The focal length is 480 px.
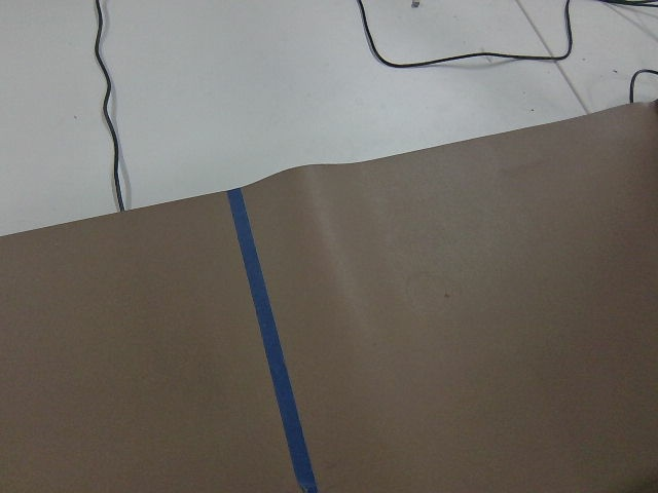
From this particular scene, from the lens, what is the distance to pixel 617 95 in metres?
0.558

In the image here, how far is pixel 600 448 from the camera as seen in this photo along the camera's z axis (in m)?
0.289

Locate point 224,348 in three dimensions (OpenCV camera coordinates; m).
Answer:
(-0.066, 0.062, 0.300)

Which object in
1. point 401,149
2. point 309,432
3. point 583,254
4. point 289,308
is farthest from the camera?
point 401,149

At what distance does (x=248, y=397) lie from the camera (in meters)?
0.288

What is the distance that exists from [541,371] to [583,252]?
0.098 meters

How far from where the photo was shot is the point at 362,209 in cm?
34.7

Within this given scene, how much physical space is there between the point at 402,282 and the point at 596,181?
0.182 m

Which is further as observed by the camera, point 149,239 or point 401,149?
point 401,149

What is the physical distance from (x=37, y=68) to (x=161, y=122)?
158mm

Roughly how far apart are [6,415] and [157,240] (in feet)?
0.439

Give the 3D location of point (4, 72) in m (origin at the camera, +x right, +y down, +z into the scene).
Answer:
(-0.351, -0.192, 0.513)

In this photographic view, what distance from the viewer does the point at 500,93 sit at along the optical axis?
1.794 ft

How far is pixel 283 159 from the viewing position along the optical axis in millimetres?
491

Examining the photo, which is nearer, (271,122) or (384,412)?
(384,412)

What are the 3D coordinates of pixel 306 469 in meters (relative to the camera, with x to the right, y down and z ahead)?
(-0.013, 0.127, 0.274)

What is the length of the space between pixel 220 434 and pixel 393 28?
0.502 m

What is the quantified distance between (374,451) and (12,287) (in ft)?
0.820

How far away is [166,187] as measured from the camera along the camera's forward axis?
46.8 cm

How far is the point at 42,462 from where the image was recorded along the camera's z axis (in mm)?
266

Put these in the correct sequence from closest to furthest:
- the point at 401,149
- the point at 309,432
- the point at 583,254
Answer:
the point at 309,432 < the point at 583,254 < the point at 401,149

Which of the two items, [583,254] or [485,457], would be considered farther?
[583,254]

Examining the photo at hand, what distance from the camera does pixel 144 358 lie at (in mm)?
294
